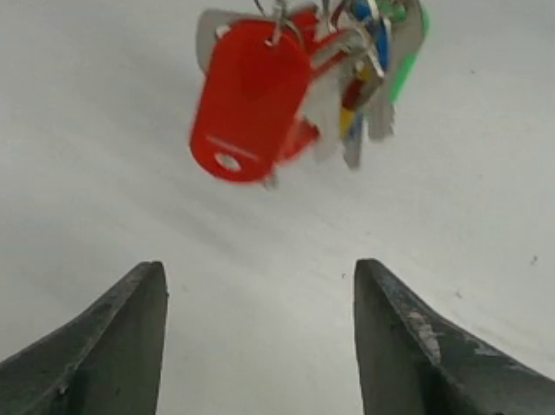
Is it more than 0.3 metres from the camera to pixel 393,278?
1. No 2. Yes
1
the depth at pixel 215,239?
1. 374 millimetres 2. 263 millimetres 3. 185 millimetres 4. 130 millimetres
2
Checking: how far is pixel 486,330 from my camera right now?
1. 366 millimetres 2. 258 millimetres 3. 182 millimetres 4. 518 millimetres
2
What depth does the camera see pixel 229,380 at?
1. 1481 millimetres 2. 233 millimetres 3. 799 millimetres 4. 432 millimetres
2
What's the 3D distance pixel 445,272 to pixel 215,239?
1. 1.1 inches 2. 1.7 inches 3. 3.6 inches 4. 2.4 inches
3
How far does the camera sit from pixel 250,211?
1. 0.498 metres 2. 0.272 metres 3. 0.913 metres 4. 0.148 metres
2
